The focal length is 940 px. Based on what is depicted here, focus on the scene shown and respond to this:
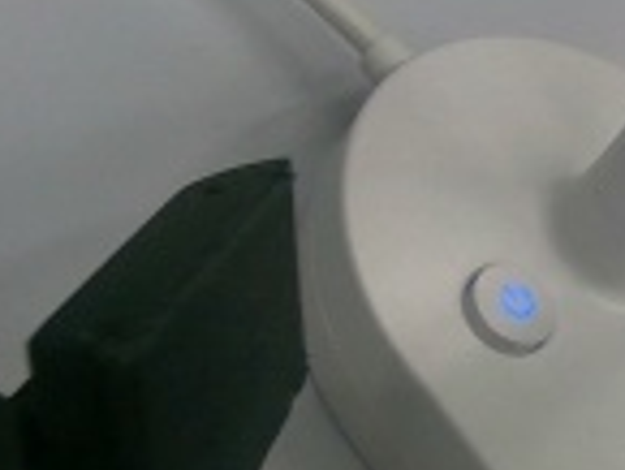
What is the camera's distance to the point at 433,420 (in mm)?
145

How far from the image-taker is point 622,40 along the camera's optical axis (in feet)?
0.833

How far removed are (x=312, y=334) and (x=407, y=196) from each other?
29mm

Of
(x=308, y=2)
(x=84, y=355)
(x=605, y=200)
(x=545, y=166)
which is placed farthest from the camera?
(x=308, y=2)

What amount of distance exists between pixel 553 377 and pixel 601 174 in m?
0.035

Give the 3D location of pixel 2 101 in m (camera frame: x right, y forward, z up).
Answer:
(-0.055, 0.185, 0.025)

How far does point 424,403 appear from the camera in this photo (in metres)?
0.145

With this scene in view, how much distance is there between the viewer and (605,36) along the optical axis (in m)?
0.252

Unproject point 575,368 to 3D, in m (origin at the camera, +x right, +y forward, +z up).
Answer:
(0.043, 0.152, -0.022)

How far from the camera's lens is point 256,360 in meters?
0.089

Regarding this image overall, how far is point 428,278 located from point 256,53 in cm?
7.8

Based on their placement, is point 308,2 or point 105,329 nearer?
point 105,329

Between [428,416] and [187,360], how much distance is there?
0.077 m

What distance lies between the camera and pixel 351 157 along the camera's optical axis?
16.3 cm

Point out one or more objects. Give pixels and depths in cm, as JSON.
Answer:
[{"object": "round button", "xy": [515, 303], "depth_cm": 15.2}]

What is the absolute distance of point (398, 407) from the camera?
150 mm

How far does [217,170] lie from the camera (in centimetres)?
19.0

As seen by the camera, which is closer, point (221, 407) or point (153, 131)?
point (221, 407)
